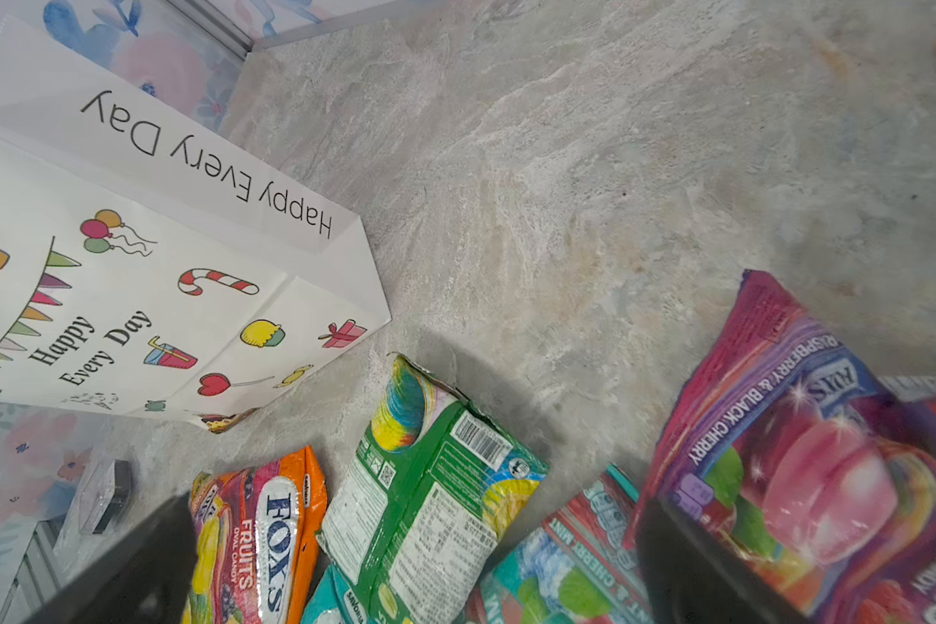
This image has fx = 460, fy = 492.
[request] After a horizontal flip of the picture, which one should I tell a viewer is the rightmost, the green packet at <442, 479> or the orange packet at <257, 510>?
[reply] the orange packet
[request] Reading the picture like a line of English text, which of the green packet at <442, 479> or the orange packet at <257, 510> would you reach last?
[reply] the green packet
